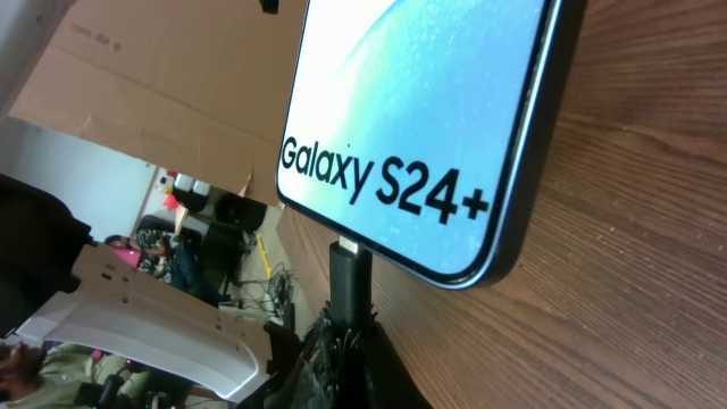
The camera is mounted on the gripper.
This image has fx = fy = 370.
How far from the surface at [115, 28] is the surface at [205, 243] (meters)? The segment joining the surface at [205, 243] and the surface at [115, 28] has a length of 3.155 meters.
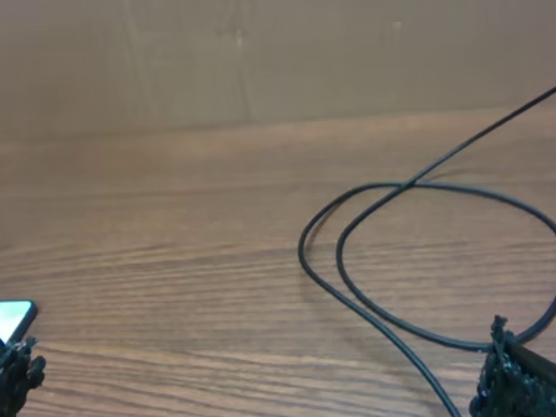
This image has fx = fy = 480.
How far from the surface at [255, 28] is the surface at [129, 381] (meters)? The segment joining the surface at [129, 381] and the surface at [255, 28] has a length of 0.431 meters.
